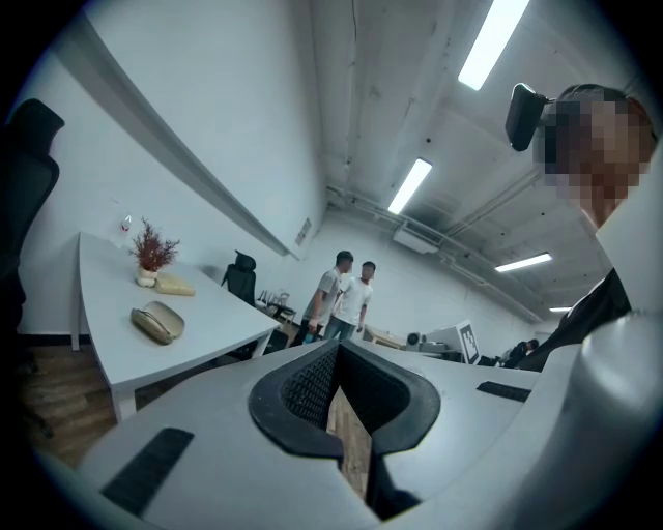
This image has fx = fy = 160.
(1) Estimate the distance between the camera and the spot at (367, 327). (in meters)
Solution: About 3.12 m.
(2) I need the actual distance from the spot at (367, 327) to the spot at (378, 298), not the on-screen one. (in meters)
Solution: Roughly 0.72 m.
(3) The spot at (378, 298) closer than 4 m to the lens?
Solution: Yes
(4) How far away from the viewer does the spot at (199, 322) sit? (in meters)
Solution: It's 0.52 m away.
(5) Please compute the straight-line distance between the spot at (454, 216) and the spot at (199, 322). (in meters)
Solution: roughly 3.79 m
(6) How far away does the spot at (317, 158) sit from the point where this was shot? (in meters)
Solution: The camera is 2.22 m from the spot at (317, 158).
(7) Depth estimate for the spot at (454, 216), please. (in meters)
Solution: The camera is 2.60 m from the spot at (454, 216).
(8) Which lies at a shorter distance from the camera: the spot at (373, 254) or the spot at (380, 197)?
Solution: the spot at (380, 197)
